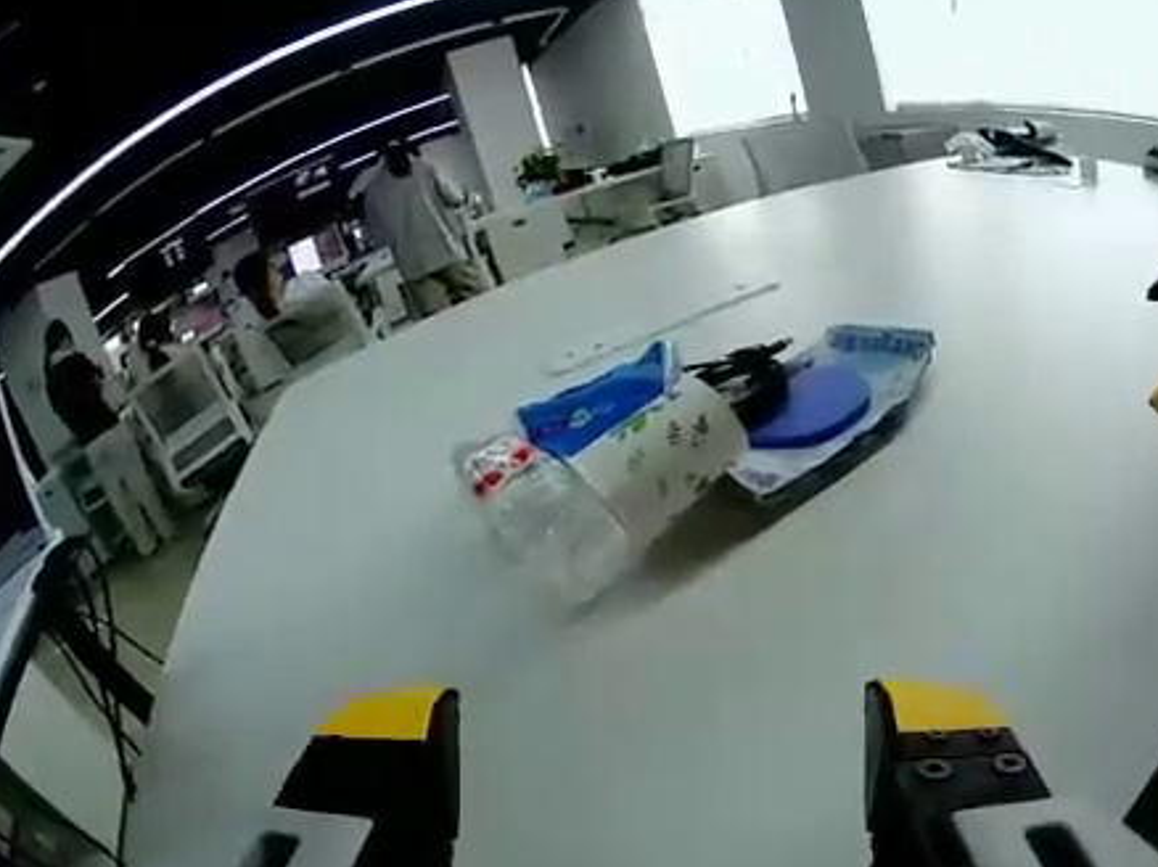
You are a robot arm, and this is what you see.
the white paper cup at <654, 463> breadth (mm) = 50
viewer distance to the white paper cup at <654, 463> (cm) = 27.1
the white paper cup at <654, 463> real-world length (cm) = 7.9
